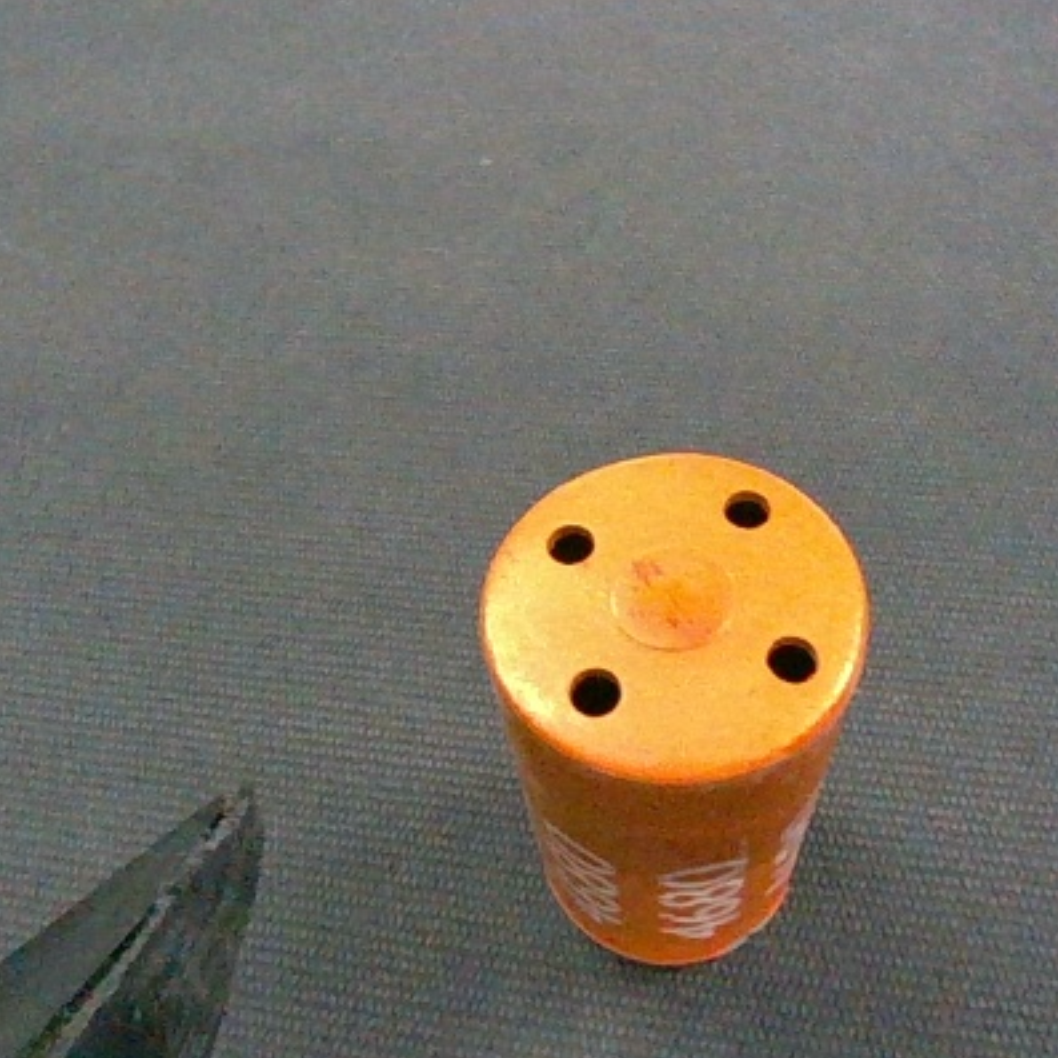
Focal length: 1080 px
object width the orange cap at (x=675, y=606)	4.1 centimeters.
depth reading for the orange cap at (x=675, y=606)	12.6 centimeters.
